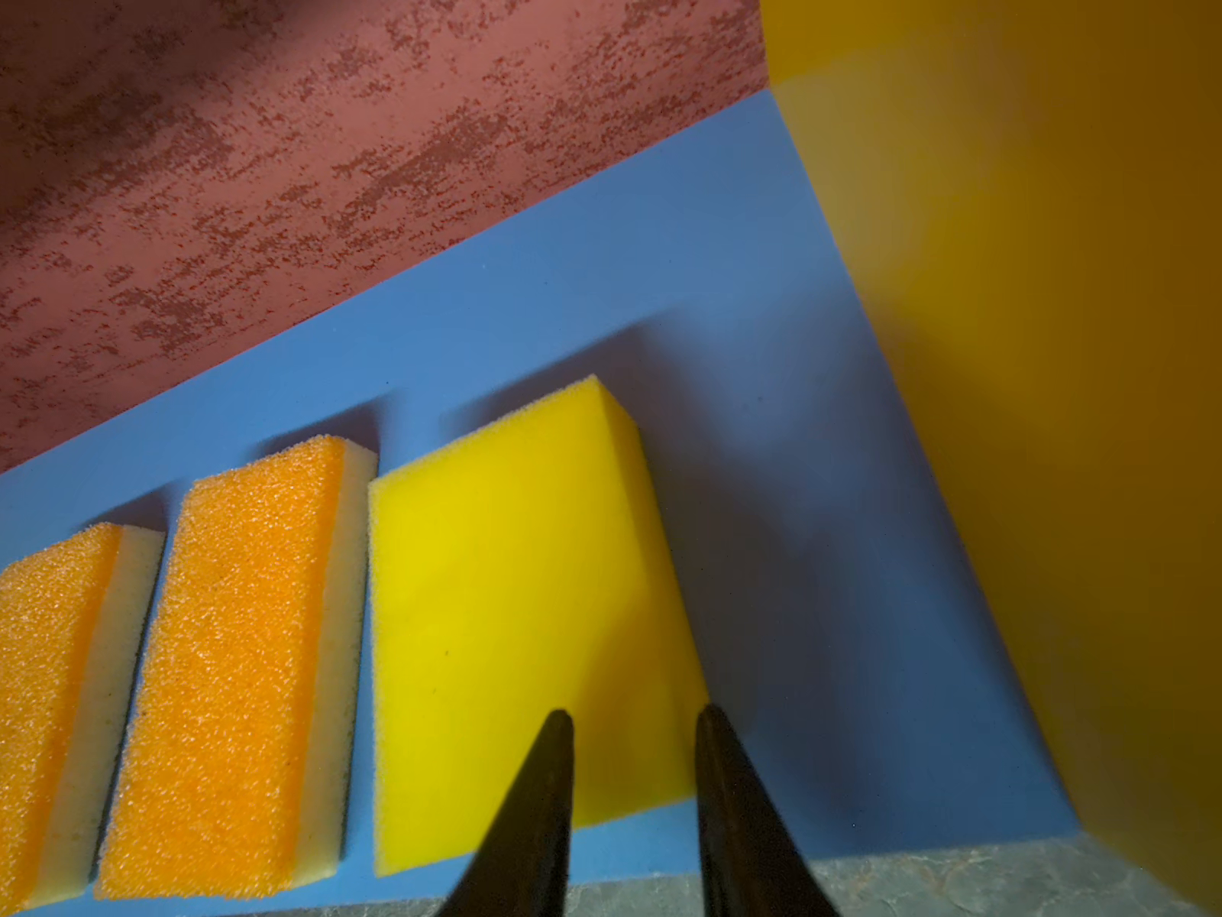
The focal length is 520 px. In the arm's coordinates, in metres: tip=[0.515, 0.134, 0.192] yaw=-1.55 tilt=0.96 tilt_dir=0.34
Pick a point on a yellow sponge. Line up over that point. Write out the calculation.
Yellow sponge: at (514, 620)
Going straight down, the gripper lands at: (620, 740)
Error right in the image: about -0.024 m
Error up in the image: about 0.020 m
Image right, in the arm's axes = (cos(yaw), sin(yaw)) = (cos(-1.55), sin(-1.55)) = (0.021, -1.000)
Image up, in the arm's axes = (-sin(yaw), cos(yaw)) = (1.000, 0.021)
Move = error right * image right + error up * image up = -0.024 * (0.021, -1.000) + 0.020 * (1.000, 0.021) = (0.019, 0.024) m
Goal = tip + move = (0.515, 0.134) + (0.019, 0.024) = (0.534, 0.158) m
Distance to move = sqrt(0.019^2 + 0.024^2) = 0.031 m
Already lined up (within 0.02 m)? 0.031 >= 0.02, so no
